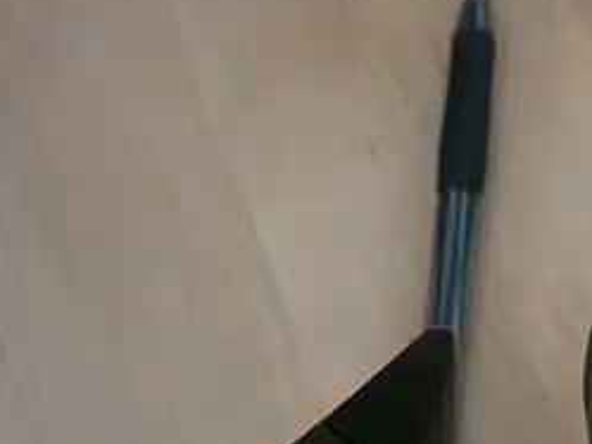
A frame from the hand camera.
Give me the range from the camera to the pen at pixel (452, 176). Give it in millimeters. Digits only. 172
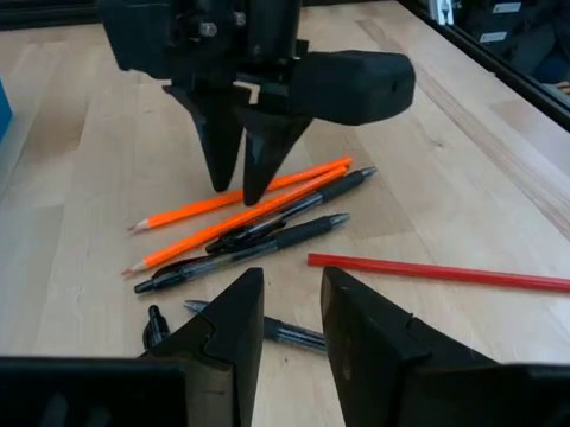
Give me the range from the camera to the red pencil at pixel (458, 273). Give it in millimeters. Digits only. 234
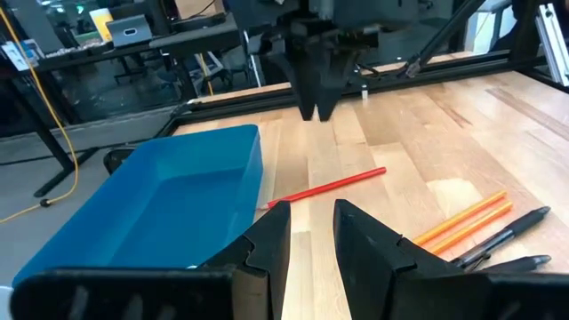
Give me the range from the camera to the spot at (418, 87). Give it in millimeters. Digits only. 582
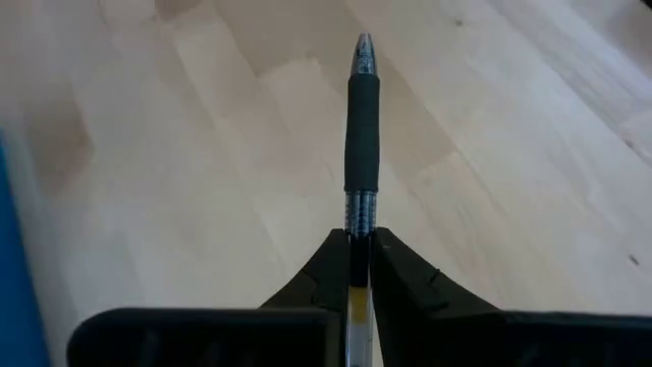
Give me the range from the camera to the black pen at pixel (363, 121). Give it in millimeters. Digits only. 92
